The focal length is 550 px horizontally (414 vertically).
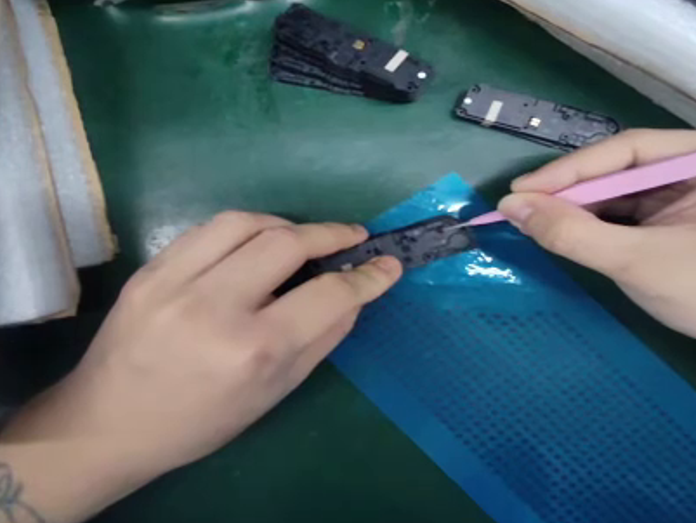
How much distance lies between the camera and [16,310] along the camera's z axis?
0.183 m

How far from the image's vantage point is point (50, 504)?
0.192 meters

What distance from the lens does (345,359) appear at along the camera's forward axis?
0.244 meters

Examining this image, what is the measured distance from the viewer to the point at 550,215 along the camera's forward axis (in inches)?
7.44

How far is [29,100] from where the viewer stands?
0.660ft

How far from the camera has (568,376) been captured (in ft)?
0.810

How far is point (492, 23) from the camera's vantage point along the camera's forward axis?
232 mm

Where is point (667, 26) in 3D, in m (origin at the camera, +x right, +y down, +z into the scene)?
(0.108, -0.105, 0.174)

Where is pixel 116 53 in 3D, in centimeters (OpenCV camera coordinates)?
(-10.5, -12.5, 23.2)

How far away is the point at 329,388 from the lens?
0.244m

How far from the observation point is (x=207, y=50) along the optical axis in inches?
9.09

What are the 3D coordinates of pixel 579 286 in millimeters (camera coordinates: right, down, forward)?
(100, 13, 241)

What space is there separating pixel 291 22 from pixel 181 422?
201 millimetres
